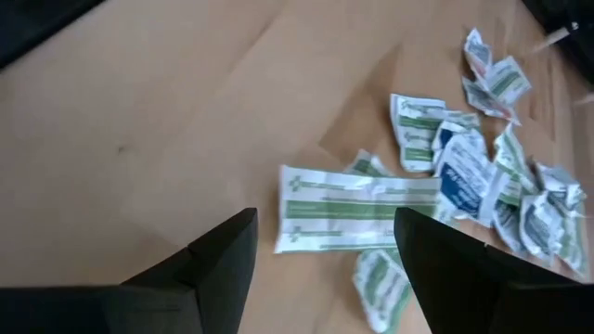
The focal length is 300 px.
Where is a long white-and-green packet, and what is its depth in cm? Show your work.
Location: (357, 209)
Endpoints: (356, 250), (361, 175)
Apparent size = √((361 - 356)² + (250 - 175)²) = 75 px
Actual size ≈ 3.5 cm
Depth = focal length × actual size / apparent size = 300 × 3.5 / 75 = 14.0 cm
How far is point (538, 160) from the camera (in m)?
0.266
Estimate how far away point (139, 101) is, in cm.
11.0
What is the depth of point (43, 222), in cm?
8.7
